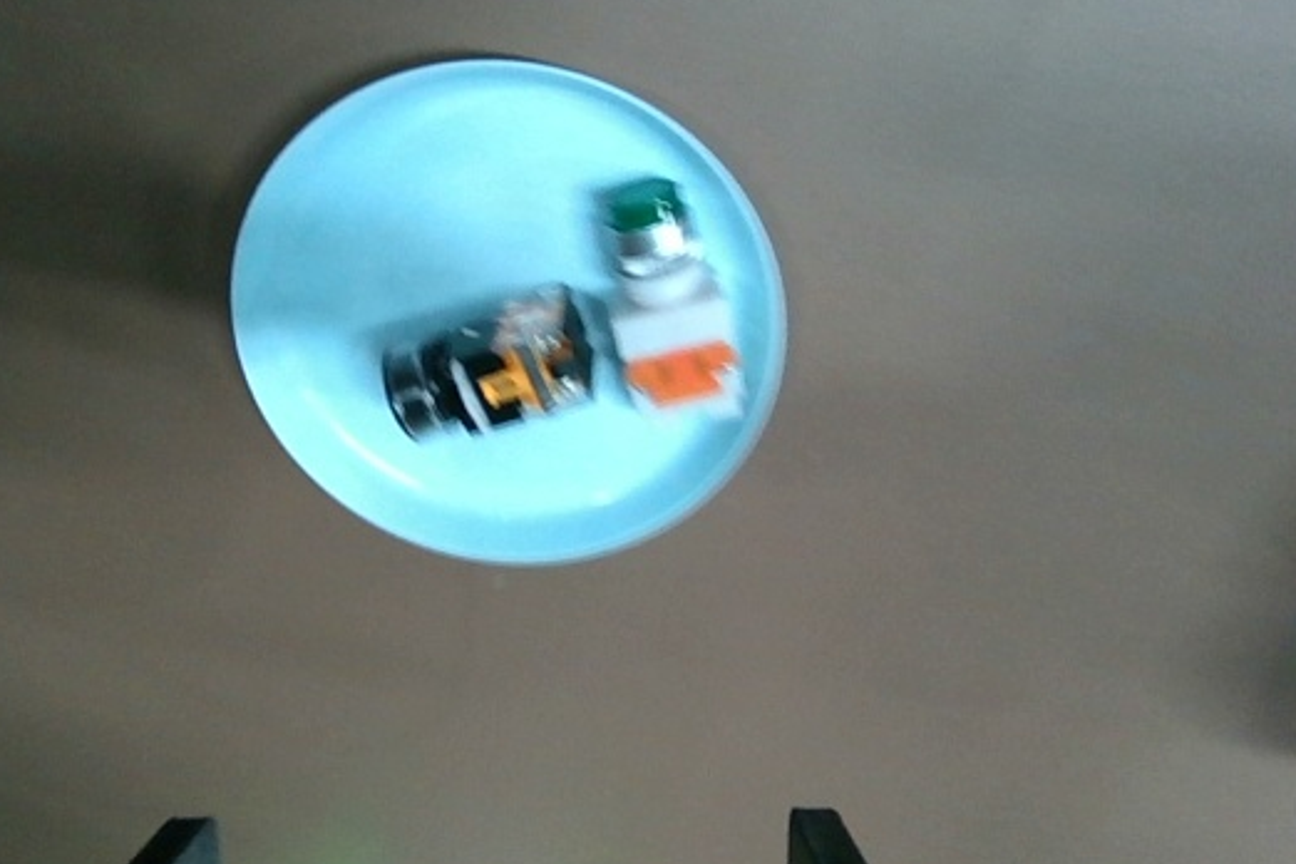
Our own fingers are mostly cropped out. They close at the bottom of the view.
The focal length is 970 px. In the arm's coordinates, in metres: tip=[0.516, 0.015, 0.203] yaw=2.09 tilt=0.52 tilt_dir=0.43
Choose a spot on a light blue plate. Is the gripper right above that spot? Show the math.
Light blue plate: at (433, 197)
Spot straight below the gripper: (564, 350)
Gap right in the picture ≈ -0.043 m
Gap up in the picture ≈ 0.041 m
Picture right, in the arm's axes = (cos(yaw), sin(yaw)) = (cos(2.09), sin(2.09)) = (-0.496, 0.868)
Picture up, in the arm's axes = (-sin(yaw), cos(yaw)) = (-0.868, -0.496)
Move = gap right * picture right + gap up * picture up = -0.043 * (-0.496, 0.868) + 0.041 * (-0.868, -0.496) = (-0.014, -0.058) m
Target = tip + move = (0.516, 0.015) + (-0.014, -0.058) = (0.502, -0.043) m
Distance to move = sqrt((-0.014)^2 + (-0.058)^2) = 0.060 m
Lined up (within 0.02 m)? 0.060 >= 0.02, so no
